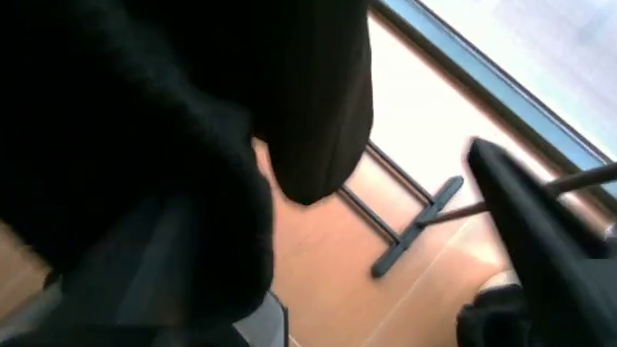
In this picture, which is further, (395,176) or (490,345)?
(395,176)

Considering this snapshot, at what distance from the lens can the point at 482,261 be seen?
1.063 m

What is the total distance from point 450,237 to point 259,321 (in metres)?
0.613

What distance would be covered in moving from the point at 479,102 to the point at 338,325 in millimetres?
831

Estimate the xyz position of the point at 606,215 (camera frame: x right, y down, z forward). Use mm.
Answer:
(913, 130, 1080)

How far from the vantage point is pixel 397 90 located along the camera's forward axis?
3.818ft

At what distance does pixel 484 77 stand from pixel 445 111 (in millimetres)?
170

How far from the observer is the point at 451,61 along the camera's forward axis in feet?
3.830

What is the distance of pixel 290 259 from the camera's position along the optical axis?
1.047 meters

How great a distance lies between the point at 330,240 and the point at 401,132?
1.331ft

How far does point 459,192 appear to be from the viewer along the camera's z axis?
109.0 centimetres

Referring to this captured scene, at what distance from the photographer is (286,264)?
1038 mm

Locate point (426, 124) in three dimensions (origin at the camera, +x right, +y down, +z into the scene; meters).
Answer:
(0.379, -0.157, 1.147)

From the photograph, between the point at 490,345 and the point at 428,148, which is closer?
the point at 490,345

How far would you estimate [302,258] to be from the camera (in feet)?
3.449

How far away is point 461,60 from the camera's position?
3.800 ft

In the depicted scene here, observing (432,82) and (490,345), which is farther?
(432,82)

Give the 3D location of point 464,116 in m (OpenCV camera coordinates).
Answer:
(0.507, -0.185, 1.157)

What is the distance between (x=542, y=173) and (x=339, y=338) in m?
0.817

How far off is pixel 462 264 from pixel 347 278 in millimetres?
343

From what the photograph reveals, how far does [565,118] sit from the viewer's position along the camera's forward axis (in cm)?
111.3
